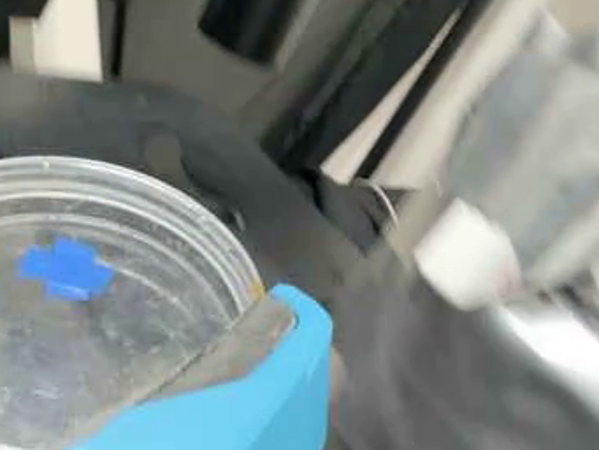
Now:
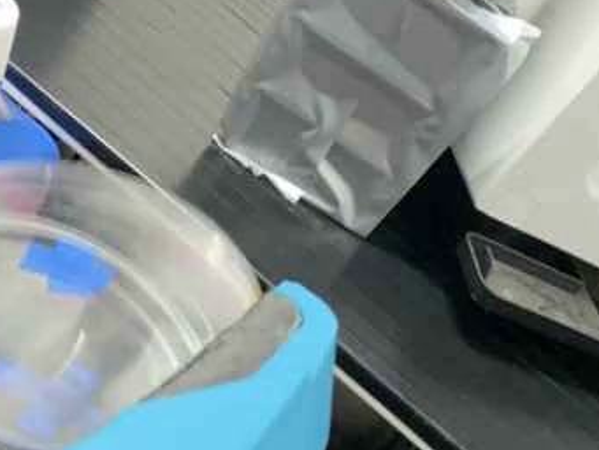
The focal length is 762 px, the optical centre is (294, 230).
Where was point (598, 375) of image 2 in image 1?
out of view
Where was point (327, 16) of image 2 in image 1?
out of view
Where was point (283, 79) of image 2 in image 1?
out of view
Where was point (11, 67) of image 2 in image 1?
out of view
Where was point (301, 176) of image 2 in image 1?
out of view
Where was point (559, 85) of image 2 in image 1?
out of view
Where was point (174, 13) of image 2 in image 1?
out of view
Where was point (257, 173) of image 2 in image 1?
out of view
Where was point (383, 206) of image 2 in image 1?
out of view
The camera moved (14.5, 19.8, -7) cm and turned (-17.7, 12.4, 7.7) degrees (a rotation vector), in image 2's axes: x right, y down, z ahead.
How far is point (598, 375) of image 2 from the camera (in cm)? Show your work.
Match in image 1: out of view, so can't triangulate
Depth by eye ≈ 37.7 cm
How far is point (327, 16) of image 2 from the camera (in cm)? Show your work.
Match in image 1: out of view, so can't triangulate
Depth by eye ≈ 31.2 cm
